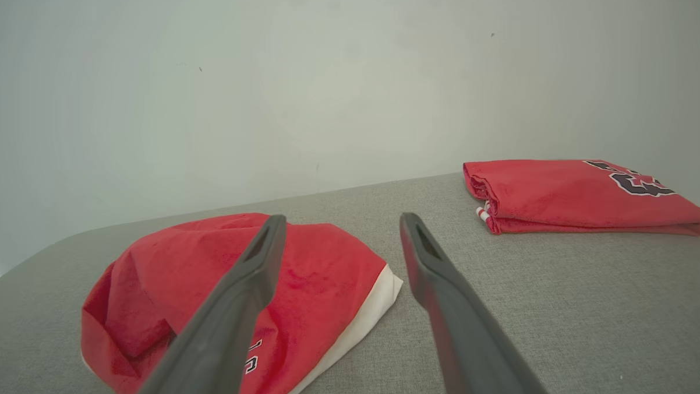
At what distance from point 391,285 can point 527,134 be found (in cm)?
52.2

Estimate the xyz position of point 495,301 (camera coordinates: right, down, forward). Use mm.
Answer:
(117, 84, 222)

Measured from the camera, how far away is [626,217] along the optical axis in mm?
265

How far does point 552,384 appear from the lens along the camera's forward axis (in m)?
0.16

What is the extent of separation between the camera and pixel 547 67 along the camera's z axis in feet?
1.76

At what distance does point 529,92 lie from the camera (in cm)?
55.6

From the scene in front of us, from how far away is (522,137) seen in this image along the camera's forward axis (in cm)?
58.9

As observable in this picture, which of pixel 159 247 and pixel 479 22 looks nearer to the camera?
pixel 159 247

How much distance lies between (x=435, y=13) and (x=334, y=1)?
18.3 centimetres

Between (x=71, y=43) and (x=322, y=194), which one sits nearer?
(x=322, y=194)

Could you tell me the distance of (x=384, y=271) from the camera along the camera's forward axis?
0.791 feet

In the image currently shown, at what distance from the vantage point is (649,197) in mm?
279

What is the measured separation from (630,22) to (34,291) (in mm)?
1045

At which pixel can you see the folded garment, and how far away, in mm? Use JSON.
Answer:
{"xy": [580, 196], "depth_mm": 292}

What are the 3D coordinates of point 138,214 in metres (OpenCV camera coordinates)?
(-0.547, 0.046, 0.729)

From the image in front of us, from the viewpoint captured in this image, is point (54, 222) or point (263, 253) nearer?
point (263, 253)

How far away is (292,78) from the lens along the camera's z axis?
584 mm

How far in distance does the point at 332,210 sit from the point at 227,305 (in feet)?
1.13
